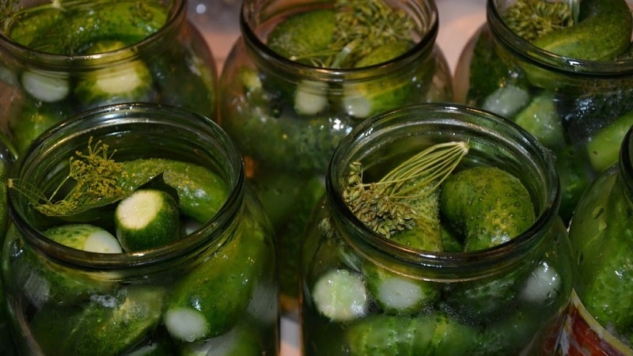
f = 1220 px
Find the distance between the dill sprig at (x=401, y=187) and the camera. Measure in mm. Roughly is fine.

516 mm

How far away does the green cucumber at (x=218, y=287) sit from the point where this was shot in mm? Roughly is fine.

476 mm

Where along the depth axis is the jar rim at (x=119, y=128), counting from the camera in mm? Roughly is fine.

523 mm

What's the camera depth reading for the point at (x=148, y=76) in mm? Roughly is fine.

569 mm

